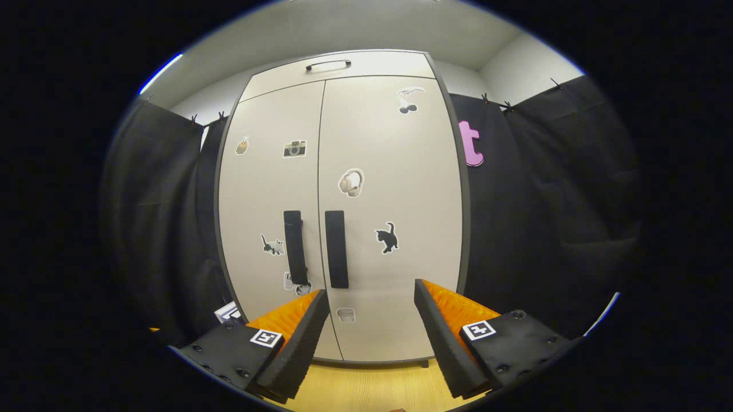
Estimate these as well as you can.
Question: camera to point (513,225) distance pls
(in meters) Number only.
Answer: 0.775

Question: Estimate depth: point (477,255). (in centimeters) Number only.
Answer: 79.9

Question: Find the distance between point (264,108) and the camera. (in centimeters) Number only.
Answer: 33.1

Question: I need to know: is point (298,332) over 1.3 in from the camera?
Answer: Yes.

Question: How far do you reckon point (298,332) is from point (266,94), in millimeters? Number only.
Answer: 538

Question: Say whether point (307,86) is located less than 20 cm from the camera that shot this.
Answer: No.

